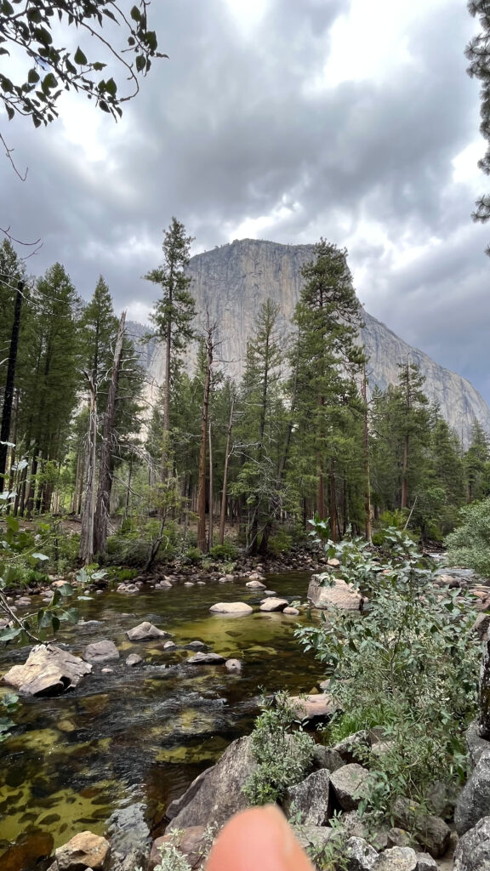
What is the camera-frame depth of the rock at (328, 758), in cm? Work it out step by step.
Edges: (312, 762), (344, 762)
Actual size parallel to the image plane: about 27.1 cm
Apparent size = 344 - 312 = 32 px
Focal length: about 430 px
Depth = focal length * actual size / apparent size = 430 * 27.1 / 32 = 364.2 cm
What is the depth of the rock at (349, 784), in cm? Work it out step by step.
Edges: (349, 763), (349, 811)
Actual size parallel to the image plane: about 33.0 cm
Apparent size = 811 - 763 = 48 px
Depth = focal length * actual size / apparent size = 430 * 33.0 / 48 = 295.6 cm
